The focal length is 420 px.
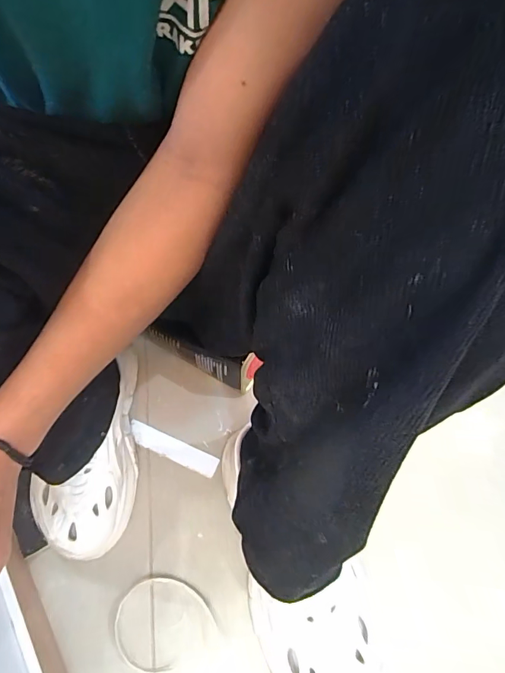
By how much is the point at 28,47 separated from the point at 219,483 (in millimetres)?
431

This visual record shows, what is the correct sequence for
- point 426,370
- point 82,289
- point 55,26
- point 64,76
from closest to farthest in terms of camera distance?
point 426,370
point 55,26
point 64,76
point 82,289

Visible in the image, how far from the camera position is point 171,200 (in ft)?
0.77

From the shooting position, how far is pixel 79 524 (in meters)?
0.41

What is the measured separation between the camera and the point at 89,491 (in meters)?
0.42

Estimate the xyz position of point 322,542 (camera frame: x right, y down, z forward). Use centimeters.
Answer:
(3.7, 11.5, 23.6)

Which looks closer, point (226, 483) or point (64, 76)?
point (64, 76)

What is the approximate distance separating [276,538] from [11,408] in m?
0.19

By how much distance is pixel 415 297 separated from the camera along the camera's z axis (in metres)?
0.14

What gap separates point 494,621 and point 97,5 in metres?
0.62

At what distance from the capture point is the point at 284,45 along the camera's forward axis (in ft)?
0.57

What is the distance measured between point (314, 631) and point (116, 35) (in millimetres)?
443

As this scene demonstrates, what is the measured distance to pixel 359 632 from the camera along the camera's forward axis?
0.37 metres

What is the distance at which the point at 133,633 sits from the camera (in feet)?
1.30

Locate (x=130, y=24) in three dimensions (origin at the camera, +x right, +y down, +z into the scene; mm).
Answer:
(-54, -136, 178)

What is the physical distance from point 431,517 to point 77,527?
0.41 metres

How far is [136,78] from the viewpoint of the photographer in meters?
0.21

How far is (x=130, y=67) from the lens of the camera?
0.20 m

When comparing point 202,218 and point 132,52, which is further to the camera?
point 202,218

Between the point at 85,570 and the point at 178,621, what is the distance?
4.38 inches

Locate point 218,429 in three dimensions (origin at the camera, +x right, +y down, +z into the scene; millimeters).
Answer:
(-46, 119, 526)

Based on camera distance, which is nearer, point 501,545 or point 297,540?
point 297,540

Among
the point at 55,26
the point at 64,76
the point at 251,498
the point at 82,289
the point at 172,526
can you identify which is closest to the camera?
the point at 55,26
